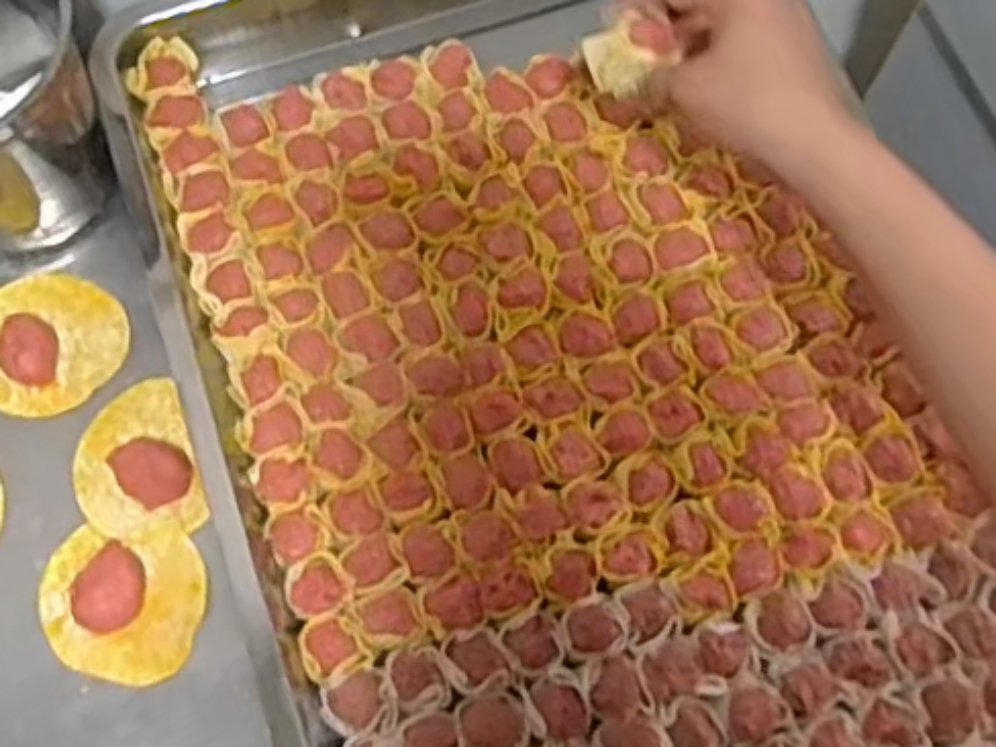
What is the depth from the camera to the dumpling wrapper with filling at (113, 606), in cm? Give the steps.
Edges: (38, 606), (208, 606)
True size across the view ~ 8.7 cm
Size in the image = 208 - 38 = 170 px
Focal length ~ 1140 px
Depth = focal length * true size / size in the image = 1140 * 8.7 / 170 = 58.3 cm
